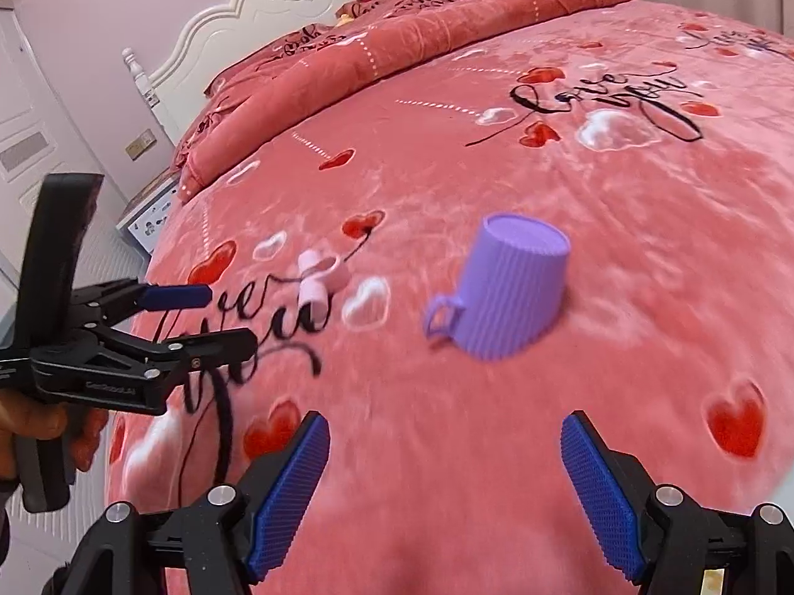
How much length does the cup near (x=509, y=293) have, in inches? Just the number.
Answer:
3.6
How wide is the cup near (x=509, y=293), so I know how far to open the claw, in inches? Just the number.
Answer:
2.5
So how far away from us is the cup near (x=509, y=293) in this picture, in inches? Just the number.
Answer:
8.4
